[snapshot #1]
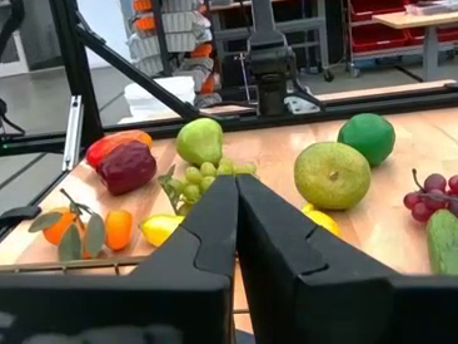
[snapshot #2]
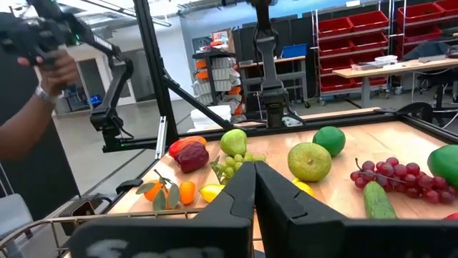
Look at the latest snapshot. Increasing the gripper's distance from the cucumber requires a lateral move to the left.
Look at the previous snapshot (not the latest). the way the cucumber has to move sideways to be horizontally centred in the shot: left.
